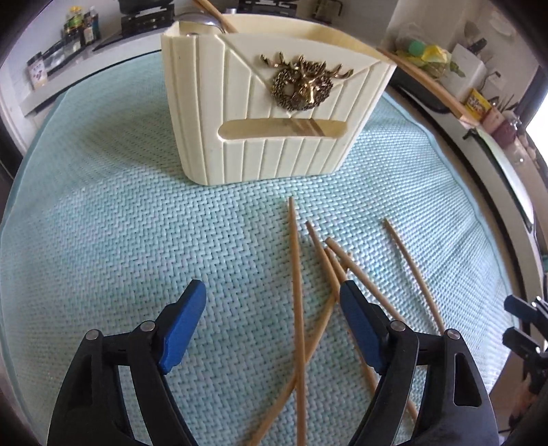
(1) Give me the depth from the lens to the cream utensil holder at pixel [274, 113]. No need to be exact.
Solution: Somewhere near 0.12 m.
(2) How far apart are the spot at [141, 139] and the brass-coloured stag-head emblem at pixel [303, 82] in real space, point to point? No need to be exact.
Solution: Roughly 0.19 m in a straight line.
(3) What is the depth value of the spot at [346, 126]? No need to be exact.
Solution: It's roughly 0.14 m from the lens.
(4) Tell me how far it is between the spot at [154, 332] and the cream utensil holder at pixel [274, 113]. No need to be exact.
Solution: 0.14 m or so.
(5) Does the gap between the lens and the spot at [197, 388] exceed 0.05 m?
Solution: Yes
